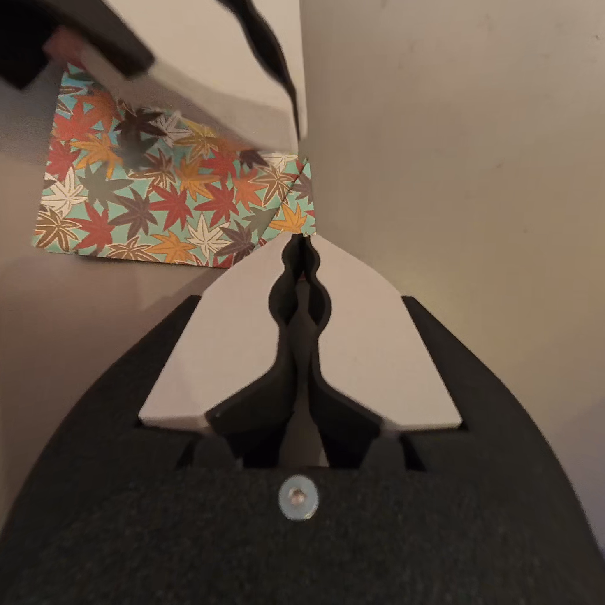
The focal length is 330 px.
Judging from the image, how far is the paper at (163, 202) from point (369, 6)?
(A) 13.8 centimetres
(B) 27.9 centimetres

A

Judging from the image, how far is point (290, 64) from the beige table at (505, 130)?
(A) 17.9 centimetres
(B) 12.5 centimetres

B

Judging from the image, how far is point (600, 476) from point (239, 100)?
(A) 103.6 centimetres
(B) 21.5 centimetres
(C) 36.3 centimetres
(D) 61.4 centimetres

B

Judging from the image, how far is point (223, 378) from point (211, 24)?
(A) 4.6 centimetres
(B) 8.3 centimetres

B

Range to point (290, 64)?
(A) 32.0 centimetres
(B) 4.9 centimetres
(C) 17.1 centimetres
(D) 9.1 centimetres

D

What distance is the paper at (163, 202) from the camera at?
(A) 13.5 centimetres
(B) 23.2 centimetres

A

